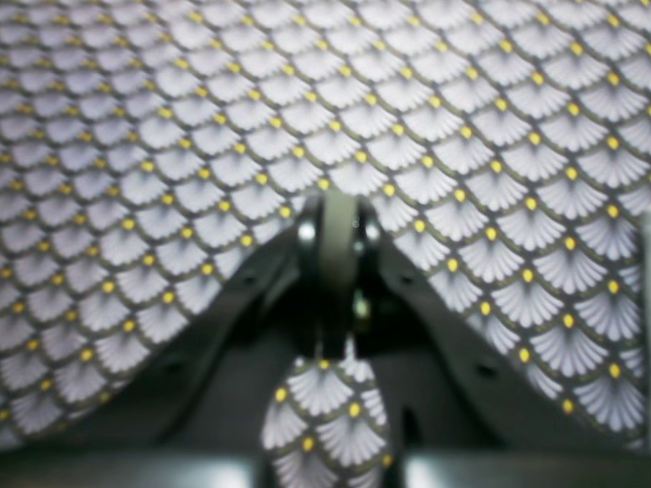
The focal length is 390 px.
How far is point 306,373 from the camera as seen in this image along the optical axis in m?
0.205

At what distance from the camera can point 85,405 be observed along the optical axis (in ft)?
0.712

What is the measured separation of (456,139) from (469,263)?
7.4 cm

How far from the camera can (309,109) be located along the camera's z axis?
250 mm

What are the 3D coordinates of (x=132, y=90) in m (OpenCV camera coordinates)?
(-0.137, -0.110, 0.279)

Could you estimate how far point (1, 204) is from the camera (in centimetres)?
26.9

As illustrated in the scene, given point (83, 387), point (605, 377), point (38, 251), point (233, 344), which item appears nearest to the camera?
point (233, 344)

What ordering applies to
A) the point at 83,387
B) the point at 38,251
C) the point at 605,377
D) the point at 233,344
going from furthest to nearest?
the point at 38,251 > the point at 83,387 > the point at 605,377 > the point at 233,344

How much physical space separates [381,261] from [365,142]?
16.1cm

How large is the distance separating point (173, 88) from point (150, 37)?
5.4cm

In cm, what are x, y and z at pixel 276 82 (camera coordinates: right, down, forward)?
(-3.2, -10.7, 26.0)

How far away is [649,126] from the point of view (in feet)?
0.686

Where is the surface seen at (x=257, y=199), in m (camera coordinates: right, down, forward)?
(-0.041, -0.027, 0.238)

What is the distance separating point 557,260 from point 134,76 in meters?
0.298

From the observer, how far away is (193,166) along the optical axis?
0.828 feet

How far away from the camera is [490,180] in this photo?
0.217m

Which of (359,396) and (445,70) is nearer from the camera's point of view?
(359,396)

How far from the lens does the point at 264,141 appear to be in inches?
9.80

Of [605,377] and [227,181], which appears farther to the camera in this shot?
[227,181]

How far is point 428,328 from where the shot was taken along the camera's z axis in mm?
71

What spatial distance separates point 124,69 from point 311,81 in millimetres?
142

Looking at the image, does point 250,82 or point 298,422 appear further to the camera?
point 250,82

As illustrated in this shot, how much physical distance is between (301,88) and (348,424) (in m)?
0.202
